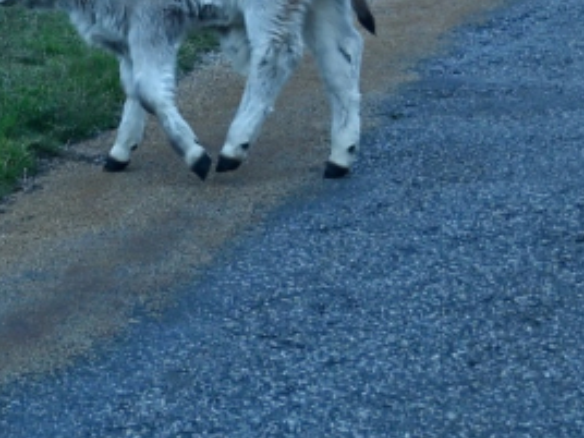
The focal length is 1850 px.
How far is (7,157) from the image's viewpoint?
28.4 ft

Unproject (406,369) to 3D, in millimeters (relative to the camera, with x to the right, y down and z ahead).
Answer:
(353, 464, 5692)

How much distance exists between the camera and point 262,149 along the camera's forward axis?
8.94 meters

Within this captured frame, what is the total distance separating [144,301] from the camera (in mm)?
6582

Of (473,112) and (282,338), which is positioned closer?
(282,338)

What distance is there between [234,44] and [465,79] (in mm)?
2258

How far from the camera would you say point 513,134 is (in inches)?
354

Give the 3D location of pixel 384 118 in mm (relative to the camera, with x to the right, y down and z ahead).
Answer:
(476, -515, 9479)

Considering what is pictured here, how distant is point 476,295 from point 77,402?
1.56 m

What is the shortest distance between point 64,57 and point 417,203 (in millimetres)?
3657

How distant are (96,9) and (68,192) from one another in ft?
2.96

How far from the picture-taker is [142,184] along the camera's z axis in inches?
329

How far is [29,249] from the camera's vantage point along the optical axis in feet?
24.1

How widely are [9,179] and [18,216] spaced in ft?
1.87

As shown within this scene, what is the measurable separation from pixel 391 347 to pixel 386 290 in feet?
2.17

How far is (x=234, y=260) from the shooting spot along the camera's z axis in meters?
7.06

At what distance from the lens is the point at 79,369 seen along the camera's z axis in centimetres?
590

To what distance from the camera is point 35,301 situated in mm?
6649

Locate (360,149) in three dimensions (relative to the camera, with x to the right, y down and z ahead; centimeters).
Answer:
(33, -33, 884)
